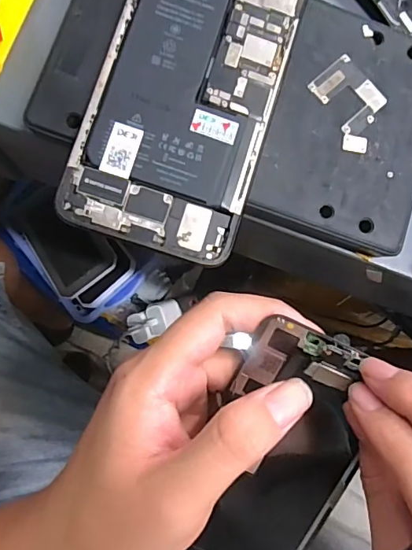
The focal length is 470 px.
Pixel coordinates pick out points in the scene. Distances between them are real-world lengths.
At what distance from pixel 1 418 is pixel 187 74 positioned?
1.088ft

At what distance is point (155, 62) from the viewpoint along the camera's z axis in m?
0.204

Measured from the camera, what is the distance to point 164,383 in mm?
201

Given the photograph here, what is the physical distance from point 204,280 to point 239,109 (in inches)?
20.63

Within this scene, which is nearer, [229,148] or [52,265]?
[229,148]

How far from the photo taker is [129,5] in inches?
8.08

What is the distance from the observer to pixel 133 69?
204 mm

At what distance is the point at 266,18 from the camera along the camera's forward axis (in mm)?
210

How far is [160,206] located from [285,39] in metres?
0.097

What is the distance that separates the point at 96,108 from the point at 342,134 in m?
0.112

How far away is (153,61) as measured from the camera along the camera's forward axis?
0.204m

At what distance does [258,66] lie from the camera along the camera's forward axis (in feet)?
0.687

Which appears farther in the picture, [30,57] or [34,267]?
[34,267]

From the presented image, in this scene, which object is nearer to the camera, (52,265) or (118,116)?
(118,116)

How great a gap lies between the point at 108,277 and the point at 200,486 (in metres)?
0.494

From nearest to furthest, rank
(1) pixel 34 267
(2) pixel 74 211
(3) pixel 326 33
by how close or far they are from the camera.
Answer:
(2) pixel 74 211 → (3) pixel 326 33 → (1) pixel 34 267

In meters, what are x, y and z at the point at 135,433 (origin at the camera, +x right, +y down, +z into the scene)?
(-0.028, 0.063, 0.193)

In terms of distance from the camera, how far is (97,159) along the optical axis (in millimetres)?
199

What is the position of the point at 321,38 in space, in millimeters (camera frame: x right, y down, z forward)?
(56, -113, 219)

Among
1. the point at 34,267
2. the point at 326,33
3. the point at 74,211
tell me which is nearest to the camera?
the point at 74,211

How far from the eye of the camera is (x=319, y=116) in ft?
0.711

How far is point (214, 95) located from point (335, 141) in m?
0.060

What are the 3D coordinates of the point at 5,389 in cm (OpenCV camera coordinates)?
(-16.9, 9.6, 41.5)
